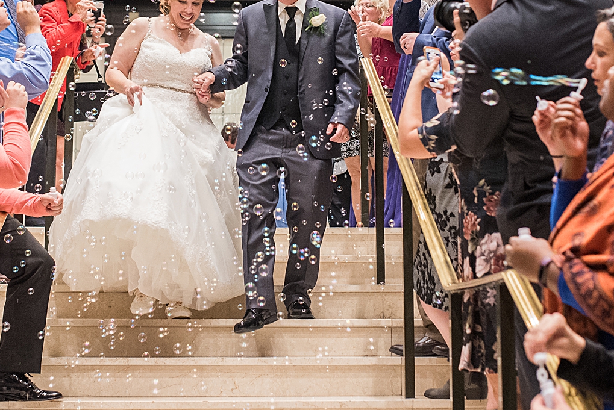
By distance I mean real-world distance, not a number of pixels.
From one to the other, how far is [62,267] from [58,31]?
1744 millimetres

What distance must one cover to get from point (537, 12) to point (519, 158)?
1.32 ft

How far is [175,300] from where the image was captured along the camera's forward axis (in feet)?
14.6

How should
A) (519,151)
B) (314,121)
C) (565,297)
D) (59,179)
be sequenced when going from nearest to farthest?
1. (565,297)
2. (519,151)
3. (314,121)
4. (59,179)

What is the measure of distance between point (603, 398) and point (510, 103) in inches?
39.2

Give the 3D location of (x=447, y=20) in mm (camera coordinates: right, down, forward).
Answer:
(463, -610, 3180)

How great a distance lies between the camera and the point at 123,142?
4592 millimetres

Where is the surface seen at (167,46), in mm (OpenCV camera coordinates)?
(-735, -838, 4964)

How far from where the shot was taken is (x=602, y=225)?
1904 millimetres

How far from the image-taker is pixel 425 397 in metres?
3.97

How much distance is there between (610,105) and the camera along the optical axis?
2064 mm

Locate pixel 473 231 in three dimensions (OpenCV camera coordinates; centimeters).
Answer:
(56, 9, 335)

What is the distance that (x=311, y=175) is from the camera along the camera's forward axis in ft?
15.1

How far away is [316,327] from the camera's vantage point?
4415 millimetres

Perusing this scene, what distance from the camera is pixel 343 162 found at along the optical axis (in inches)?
273

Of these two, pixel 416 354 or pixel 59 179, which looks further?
pixel 59 179

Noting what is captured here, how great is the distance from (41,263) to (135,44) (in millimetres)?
1671

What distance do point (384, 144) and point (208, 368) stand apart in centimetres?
255

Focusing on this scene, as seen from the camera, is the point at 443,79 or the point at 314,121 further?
the point at 314,121

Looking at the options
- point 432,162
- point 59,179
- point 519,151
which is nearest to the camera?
point 519,151

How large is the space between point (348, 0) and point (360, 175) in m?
4.77

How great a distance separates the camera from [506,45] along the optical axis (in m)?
2.65

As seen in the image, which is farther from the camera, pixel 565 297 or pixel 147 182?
pixel 147 182
